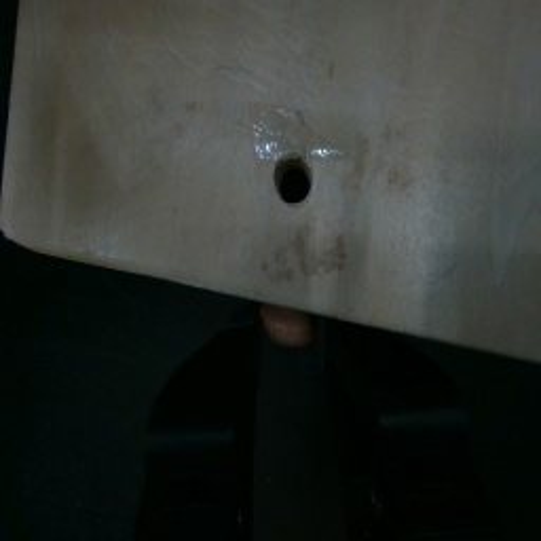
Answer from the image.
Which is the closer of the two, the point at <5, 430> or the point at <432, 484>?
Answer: point at <432, 484>
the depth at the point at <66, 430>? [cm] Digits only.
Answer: 16.9
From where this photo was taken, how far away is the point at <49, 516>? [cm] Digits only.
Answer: 17.0
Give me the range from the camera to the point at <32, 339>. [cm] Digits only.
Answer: 17.1
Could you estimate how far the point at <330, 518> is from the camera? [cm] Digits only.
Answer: 15.5
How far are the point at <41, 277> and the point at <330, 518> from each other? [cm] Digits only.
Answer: 17.1
